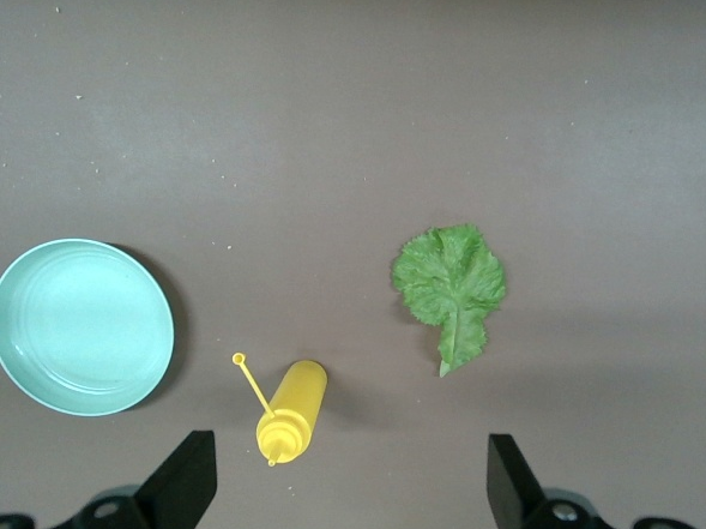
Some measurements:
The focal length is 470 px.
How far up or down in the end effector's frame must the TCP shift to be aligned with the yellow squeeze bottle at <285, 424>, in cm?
9.1 centimetres down.
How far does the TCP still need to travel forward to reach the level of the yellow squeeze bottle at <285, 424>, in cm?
Approximately 21.6 centimetres.
